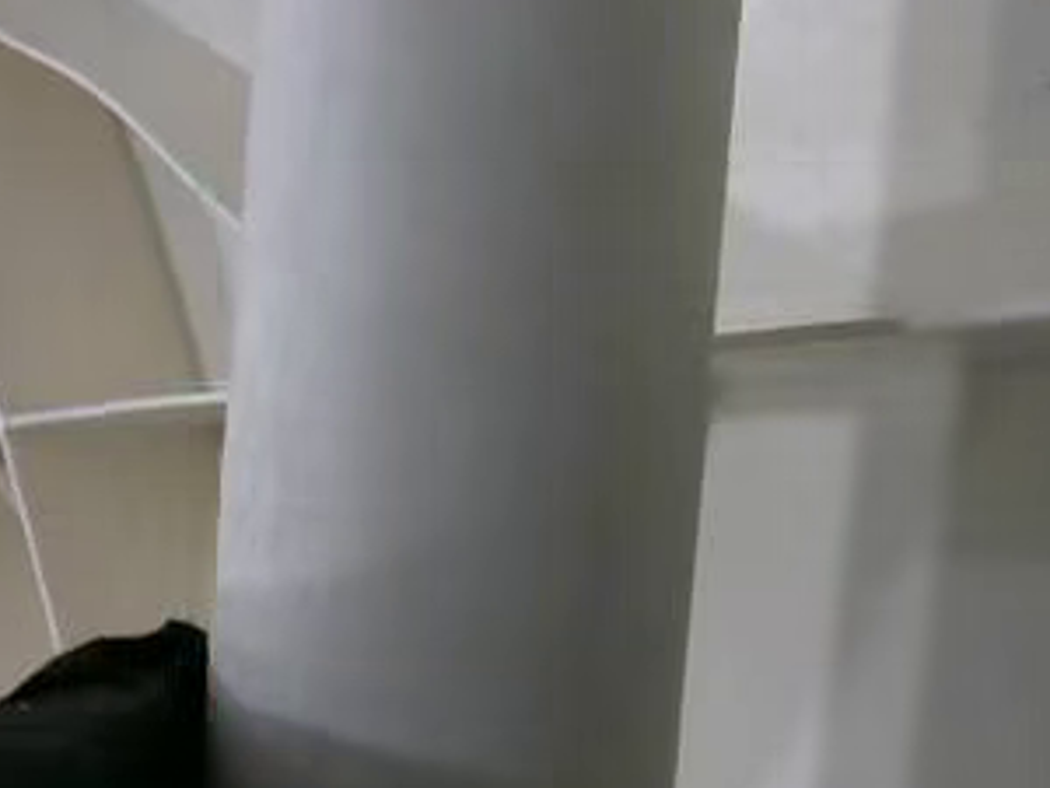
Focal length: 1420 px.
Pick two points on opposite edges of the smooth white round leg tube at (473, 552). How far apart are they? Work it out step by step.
True span ≈ 2.9 cm
Edge pixels: (225, 533), (689, 570)
Apparent span = √((689 − 225)² + (570 − 533)²) = 465 px
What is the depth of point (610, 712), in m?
0.08
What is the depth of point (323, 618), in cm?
8.2
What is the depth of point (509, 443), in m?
0.08
